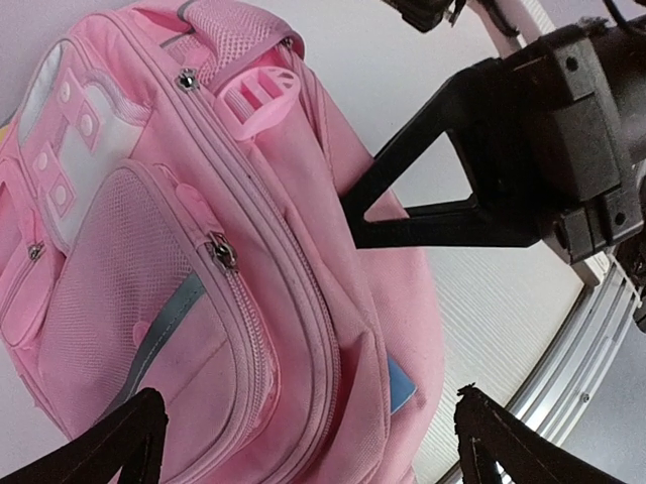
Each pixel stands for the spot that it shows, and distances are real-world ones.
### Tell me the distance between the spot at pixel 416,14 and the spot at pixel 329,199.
98 mm.

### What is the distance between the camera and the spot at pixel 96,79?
163 mm.

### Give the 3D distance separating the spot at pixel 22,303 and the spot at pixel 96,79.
180 mm.

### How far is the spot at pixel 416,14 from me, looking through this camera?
132 mm.

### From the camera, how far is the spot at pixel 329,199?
130 mm.

